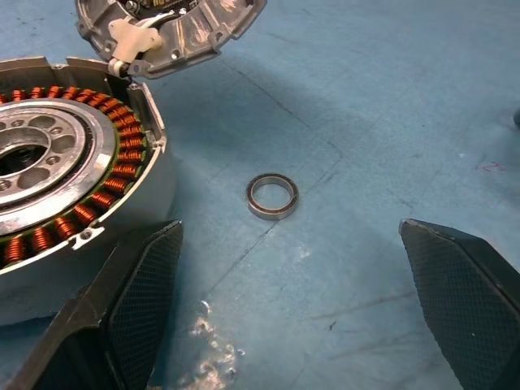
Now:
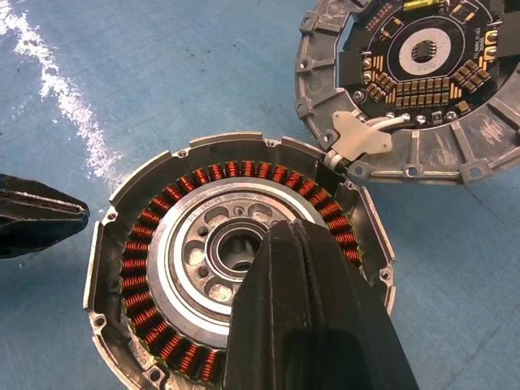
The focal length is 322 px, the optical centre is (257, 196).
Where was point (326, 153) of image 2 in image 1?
[108, 63]
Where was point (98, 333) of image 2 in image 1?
out of view
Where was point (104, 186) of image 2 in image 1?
out of view
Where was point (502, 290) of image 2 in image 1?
[298, 177]
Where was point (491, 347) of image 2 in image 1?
[283, 221]
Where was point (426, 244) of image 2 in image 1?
[235, 152]
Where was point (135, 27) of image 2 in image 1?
out of view
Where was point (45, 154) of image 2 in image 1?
out of view
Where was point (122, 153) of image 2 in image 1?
out of view
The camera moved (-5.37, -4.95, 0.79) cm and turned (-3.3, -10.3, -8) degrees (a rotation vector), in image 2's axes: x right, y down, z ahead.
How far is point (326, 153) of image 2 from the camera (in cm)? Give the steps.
In image 1: (108, 63)
Lens distortion: small
Without the rotation = (108, 63) rotated by (3.3, 10.3, 8) degrees = (190, 34)
Disparity in x = 190 - 326 = -136 px
Pixels from centre = 190 - 257 = -67 px
Depth = (focal length * move right - pixels from centre * move ahead) / disparity = (322 * (-5.37) - (-67) * 0.79) / (-136) = (-1729.14 - (-52.93)) / (-136) = -1676.21 / (-136) = 12.3 cm
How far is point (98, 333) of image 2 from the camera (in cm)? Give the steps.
In image 1: out of view, so can't triangulate
Estimated depth: about 9.0 cm
